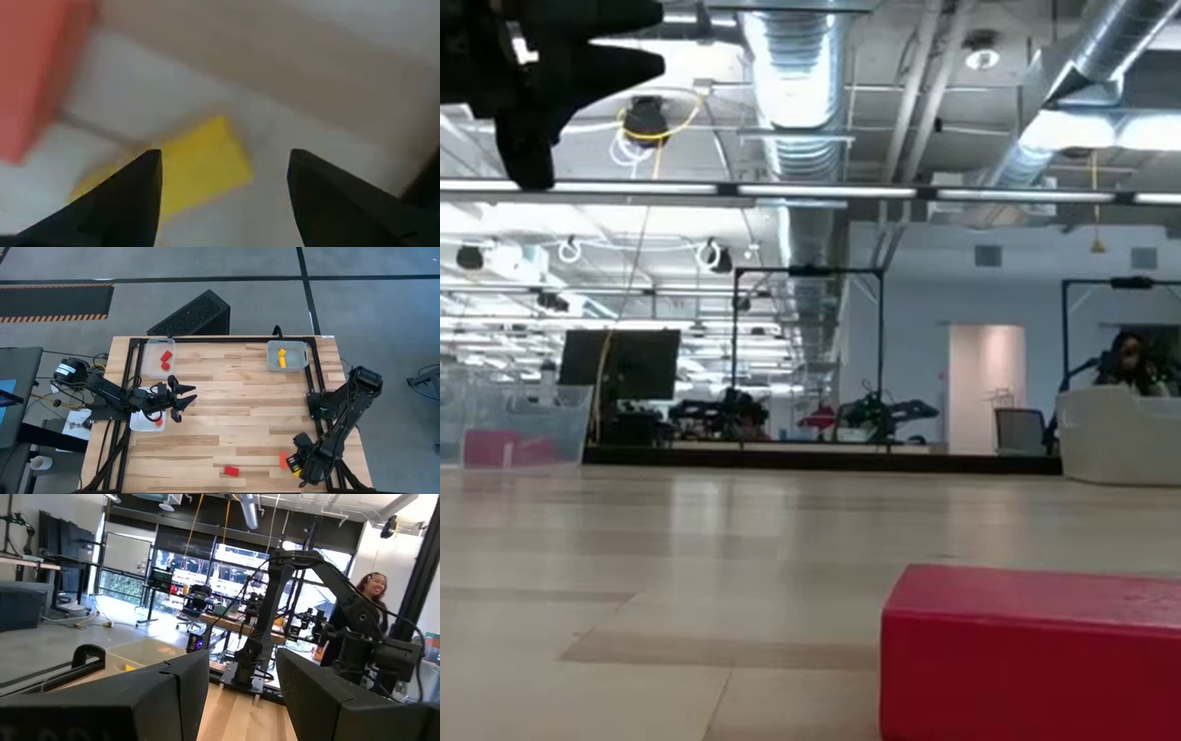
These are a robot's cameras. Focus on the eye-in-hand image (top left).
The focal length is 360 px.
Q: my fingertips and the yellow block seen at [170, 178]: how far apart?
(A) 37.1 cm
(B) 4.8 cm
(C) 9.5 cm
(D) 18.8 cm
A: (B)
